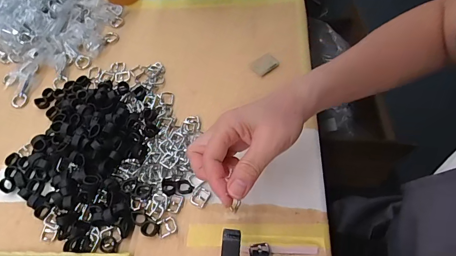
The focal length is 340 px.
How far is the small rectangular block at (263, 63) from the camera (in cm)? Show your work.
Opposite edges: (253, 72), (275, 57)
Physical size ≈ 3.8 cm
Size in pixels = √((275 - 253)² + (72 - 57)²) = 27 px
Depth = focal length × physical size / size in pixels = 340 × 3.8 / 27 = 47.9 cm
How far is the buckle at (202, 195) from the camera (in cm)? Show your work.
Opposite edges: (207, 187), (195, 206)
Physical size ≈ 2.5 cm
Size in pixels = √((207 - 195)² + (206 - 187)²) = 22 px
Depth = focal length × physical size / size in pixels = 340 × 2.5 / 22 = 38.6 cm
